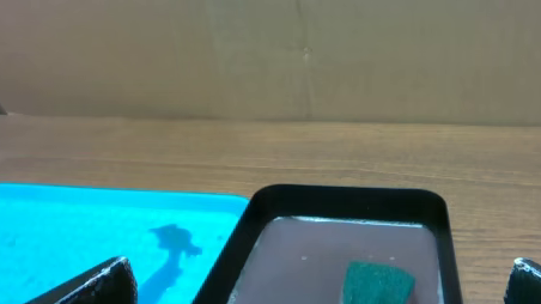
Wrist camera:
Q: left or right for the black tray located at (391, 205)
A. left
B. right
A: B.
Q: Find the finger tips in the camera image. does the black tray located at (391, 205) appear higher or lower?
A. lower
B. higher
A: B.
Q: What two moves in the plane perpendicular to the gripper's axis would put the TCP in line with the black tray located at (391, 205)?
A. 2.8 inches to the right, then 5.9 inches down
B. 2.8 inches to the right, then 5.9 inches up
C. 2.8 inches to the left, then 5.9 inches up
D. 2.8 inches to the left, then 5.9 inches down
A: A.
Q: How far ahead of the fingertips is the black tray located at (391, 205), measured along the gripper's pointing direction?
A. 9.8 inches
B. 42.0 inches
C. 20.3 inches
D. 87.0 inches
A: A.
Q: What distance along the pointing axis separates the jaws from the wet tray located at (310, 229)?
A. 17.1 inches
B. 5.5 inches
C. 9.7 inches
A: C.
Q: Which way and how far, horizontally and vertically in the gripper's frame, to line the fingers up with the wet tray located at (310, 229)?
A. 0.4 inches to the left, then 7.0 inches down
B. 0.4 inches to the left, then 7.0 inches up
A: A.
